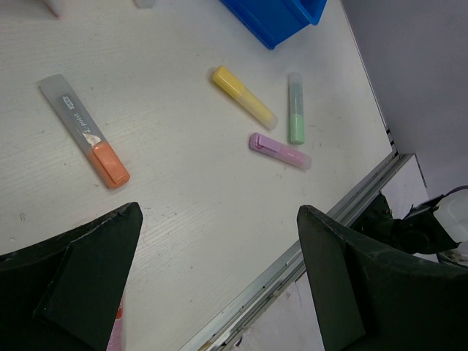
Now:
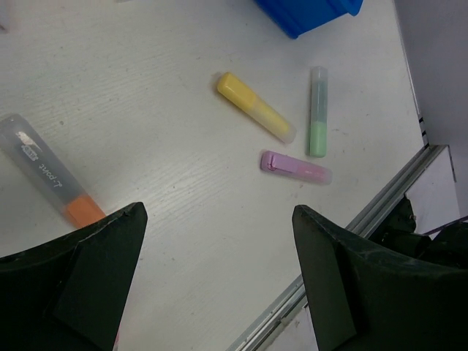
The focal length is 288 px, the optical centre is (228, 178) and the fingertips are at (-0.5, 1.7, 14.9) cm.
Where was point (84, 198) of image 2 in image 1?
[106, 145]
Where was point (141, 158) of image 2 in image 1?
[151, 124]
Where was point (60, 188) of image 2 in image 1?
[88, 133]
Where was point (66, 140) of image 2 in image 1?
[94, 102]
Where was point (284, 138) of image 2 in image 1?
[268, 125]
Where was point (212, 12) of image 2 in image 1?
[208, 23]
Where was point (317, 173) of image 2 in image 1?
[298, 157]
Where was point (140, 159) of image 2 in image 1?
[150, 125]
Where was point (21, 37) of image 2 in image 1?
[68, 24]
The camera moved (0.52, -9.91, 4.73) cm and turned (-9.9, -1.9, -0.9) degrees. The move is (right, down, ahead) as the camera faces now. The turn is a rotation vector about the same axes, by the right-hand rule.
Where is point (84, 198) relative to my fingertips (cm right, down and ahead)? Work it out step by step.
Match in image 1: (106, 145)
Lens distortion: small
With the camera's turn undone = (106, 145) rotated by (9.9, 1.9, 0.9) degrees = (114, 92)
Shift in y = 92 - 198 = -106 px
Pixels from centre = 92 - 178 = -86 px
Depth = (focal length * move down - pixels from centre * move ahead) / shift = (288 * (-9.91) - (-86) * 4.73) / (-106) = (-2854.08 - (-406.78)) / (-106) = -2447.3 / (-106) = 23.1 cm
Right of the camera = (x - centre x) * depth / focal length = (84 - 228) * 23.1 / 288 = -11.6 cm
Down from the camera = (y - centre y) * depth / focal length = (198 - 178) * 23.1 / 288 = 1.6 cm
From the fingertips = (right, down, depth) - fingertips = (-11.6, 1.6, 23.1) - (-0.5, 1.7, 14.9) = (-11.1, -0.1, 8.2) cm
Between the fingers? no
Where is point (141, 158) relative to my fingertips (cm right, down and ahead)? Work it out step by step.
Match in image 1: (151, 124)
Lens distortion: small
With the camera's turn undone = (151, 124) rotated by (9.9, 1.9, 0.9) degrees = (159, 70)
Shift in y = 70 - 158 = -88 px
Pixels from centre = 70 - 178 = -108 px
Depth = (focal length * move down - pixels from centre * move ahead) / shift = (288 * (-9.91) - (-108) * 4.73) / (-88) = (-2854.08 - (-510.84)) / (-88) = -2343.24 / (-88) = 26.6 cm
Right of the camera = (x - centre x) * depth / focal length = (141 - 228) * 26.6 / 288 = -8.0 cm
Down from the camera = (y - centre y) * depth / focal length = (158 - 178) * 26.6 / 288 = -1.8 cm
From the fingertips = (right, down, depth) - fingertips = (-8.0, -1.8, 26.6) - (-0.5, 1.7, 14.9) = (-7.5, -3.5, 11.7) cm
Between the fingers? no
